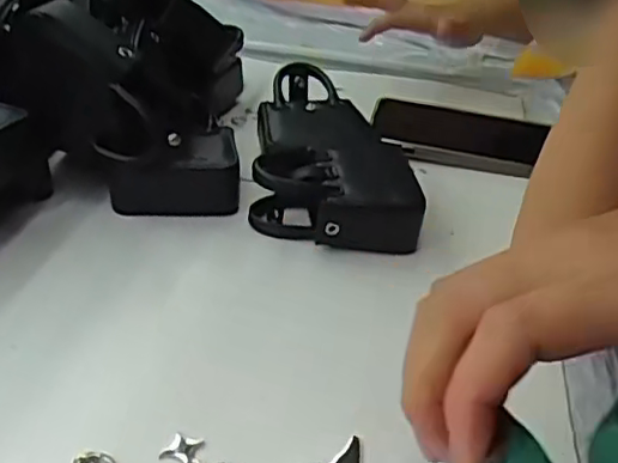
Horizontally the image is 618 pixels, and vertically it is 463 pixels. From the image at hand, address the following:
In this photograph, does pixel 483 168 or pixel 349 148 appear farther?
pixel 483 168

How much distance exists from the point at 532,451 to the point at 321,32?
2.050ft

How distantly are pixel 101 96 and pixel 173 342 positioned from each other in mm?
153

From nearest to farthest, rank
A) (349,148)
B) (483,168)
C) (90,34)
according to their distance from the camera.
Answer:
1. (90,34)
2. (349,148)
3. (483,168)

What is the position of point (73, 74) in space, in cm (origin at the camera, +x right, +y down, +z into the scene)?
(-13.2, -8.8, 41.3)

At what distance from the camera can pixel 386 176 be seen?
1.442 ft

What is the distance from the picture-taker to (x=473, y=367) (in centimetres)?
19.0

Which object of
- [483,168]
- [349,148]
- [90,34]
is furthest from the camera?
[483,168]

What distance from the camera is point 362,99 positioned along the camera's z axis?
64.0 cm

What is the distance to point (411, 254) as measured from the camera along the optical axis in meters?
0.43

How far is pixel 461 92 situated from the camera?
2.110 ft

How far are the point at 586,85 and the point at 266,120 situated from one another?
222mm

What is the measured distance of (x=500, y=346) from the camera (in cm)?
18.9

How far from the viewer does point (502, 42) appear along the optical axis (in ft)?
2.21

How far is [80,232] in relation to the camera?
17.28 inches

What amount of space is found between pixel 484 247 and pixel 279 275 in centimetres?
13.9

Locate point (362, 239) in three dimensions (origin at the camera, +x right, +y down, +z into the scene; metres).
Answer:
(0.031, 0.005, 0.423)

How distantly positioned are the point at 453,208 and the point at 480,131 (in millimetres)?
108

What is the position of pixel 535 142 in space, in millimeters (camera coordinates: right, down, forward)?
(183, -72, 579)

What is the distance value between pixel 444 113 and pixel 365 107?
8.7cm

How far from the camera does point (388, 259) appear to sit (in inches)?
17.02

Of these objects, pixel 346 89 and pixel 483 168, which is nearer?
pixel 483 168

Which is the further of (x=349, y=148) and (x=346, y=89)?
(x=346, y=89)
